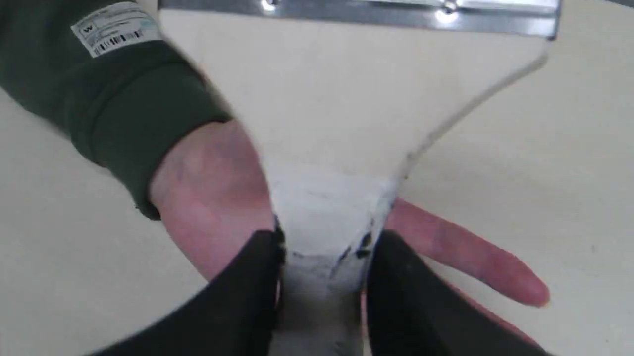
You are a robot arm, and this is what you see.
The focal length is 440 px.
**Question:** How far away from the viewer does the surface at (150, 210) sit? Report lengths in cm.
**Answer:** 22.9 cm

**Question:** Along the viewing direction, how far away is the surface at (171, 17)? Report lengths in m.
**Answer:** 0.081 m

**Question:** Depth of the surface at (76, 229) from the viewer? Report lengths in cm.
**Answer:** 30.2 cm

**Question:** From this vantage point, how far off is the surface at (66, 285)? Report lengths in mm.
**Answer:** 287 mm

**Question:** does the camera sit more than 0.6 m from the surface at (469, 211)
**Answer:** No

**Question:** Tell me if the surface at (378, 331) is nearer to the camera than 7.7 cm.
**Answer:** No

